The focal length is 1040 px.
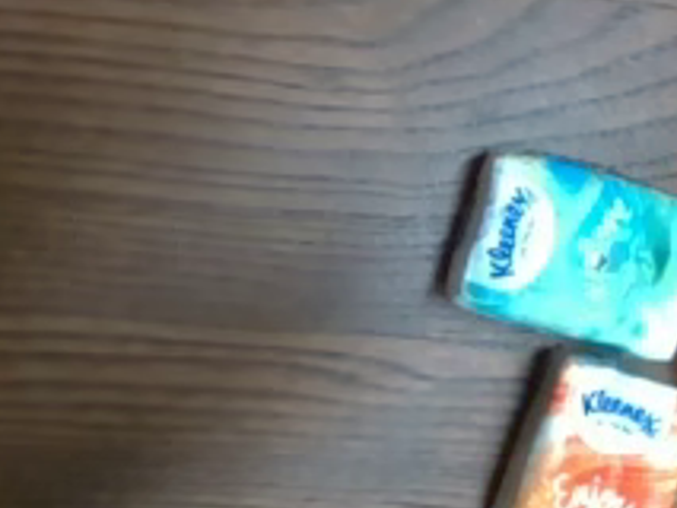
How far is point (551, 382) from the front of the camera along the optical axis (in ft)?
1.078

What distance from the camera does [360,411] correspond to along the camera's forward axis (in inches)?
13.68

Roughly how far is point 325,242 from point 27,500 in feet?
0.403

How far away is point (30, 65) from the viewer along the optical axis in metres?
0.336

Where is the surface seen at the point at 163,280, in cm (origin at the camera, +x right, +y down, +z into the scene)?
(-5.4, 0.8, 34.2)

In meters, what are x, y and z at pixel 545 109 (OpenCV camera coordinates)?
(0.071, -0.049, 0.347)

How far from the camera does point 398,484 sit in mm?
350

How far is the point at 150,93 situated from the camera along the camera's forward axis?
0.339 m

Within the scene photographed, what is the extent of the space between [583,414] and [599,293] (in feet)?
0.128

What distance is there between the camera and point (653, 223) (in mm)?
321

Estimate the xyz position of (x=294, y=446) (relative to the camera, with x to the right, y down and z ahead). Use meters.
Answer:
(-0.013, 0.063, 0.347)

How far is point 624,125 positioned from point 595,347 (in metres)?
0.078

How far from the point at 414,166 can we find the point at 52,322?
12.5 cm

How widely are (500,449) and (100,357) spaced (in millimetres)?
135

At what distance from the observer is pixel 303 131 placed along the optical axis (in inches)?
13.48

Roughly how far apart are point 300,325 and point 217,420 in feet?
0.132

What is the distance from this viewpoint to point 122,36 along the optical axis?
1.107 feet

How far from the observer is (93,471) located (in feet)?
1.125
